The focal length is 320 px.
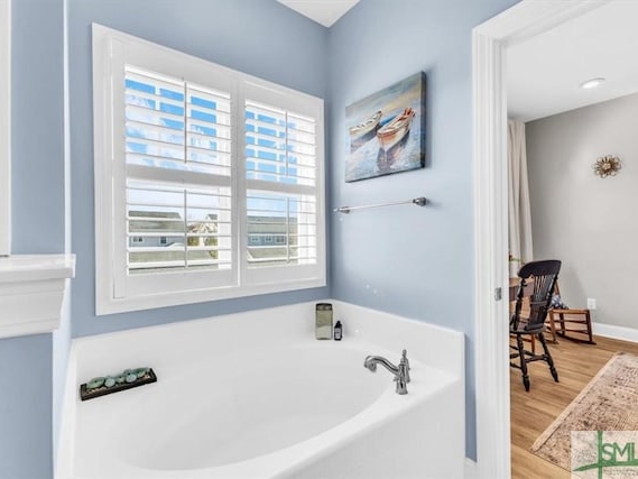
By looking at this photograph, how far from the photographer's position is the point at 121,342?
4.91ft

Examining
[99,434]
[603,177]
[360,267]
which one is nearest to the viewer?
[99,434]

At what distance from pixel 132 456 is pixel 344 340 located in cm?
117

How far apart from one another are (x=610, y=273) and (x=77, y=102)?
15.6 feet

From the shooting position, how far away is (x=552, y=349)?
3.16 m

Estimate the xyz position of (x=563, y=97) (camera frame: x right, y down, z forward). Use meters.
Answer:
(2.56, -1.49, 3.29)

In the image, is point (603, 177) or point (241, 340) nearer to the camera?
point (241, 340)

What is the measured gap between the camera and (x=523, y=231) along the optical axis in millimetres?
3942

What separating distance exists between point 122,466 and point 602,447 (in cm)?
233

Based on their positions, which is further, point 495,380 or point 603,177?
point 603,177

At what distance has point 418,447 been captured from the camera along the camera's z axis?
1.24 metres

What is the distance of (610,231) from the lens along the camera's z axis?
340cm

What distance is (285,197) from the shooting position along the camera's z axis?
6.71 feet

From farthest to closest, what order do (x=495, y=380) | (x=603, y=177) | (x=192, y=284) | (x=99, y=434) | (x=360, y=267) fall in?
(x=603, y=177) → (x=360, y=267) → (x=192, y=284) → (x=495, y=380) → (x=99, y=434)

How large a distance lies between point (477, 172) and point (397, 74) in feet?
2.49

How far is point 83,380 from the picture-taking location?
1413mm

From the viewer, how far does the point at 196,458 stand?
143 cm

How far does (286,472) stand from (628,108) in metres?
4.51

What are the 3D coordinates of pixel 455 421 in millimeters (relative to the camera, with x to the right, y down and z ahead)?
(602, 797, 1394)

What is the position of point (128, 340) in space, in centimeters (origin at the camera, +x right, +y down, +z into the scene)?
(-88, 47, 151)

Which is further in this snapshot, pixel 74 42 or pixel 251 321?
pixel 251 321

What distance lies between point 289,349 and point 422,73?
1.63 m

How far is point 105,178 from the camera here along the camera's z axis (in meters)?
1.46
